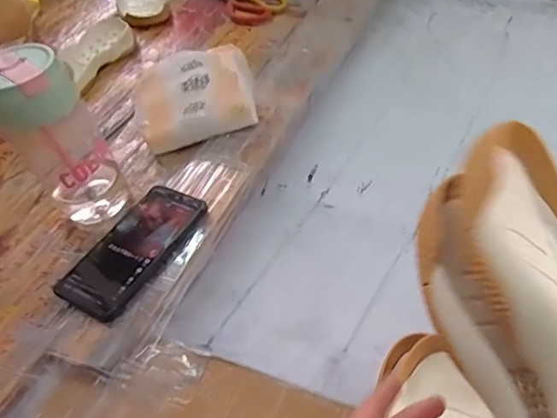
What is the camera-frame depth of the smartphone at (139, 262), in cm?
53.9
